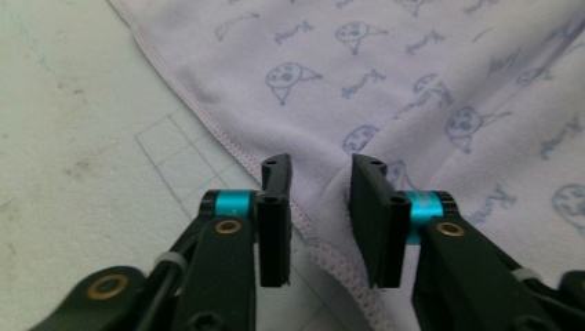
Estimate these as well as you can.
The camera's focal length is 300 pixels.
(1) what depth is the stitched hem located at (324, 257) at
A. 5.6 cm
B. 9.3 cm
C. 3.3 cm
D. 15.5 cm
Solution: B. 9.3 cm
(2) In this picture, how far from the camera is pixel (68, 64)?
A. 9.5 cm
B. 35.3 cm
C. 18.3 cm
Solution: C. 18.3 cm
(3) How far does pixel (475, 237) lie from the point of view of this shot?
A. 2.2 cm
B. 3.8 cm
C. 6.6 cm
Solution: C. 6.6 cm
